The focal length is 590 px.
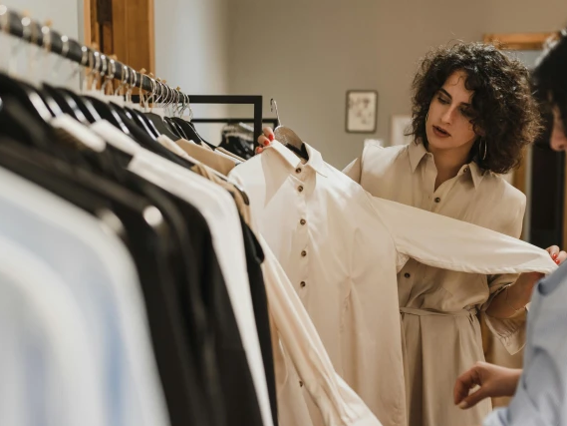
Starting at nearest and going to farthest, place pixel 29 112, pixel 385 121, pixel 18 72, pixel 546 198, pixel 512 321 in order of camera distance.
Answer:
1. pixel 29 112
2. pixel 18 72
3. pixel 512 321
4. pixel 385 121
5. pixel 546 198

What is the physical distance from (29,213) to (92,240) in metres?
0.04

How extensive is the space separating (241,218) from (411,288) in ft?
2.50

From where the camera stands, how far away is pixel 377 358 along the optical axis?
3.52 ft

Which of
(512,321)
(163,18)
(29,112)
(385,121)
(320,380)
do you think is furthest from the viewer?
(385,121)

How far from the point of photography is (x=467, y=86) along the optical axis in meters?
1.29

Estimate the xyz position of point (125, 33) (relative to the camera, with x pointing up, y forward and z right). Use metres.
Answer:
(0.50, 1.66, -0.44)

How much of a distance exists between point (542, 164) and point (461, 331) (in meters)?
4.03

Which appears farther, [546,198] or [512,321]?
[546,198]

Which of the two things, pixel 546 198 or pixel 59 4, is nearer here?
pixel 59 4

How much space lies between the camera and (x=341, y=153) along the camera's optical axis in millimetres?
3743

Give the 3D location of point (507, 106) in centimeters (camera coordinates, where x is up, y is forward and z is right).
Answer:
(23, 130, 48)

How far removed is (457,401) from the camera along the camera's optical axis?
37.9 inches

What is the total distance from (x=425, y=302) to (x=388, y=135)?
254cm

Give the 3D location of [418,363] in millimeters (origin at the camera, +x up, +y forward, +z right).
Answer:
(-337, 1326, 301)

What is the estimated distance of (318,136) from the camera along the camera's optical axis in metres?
3.75

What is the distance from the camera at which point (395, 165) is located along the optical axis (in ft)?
4.57

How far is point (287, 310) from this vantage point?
27.9 inches

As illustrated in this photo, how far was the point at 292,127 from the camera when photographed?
3.73 metres

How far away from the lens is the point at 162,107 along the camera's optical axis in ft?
3.77

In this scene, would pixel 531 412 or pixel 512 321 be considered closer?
pixel 531 412

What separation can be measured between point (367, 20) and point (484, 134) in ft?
8.41

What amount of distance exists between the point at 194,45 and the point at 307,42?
138 centimetres
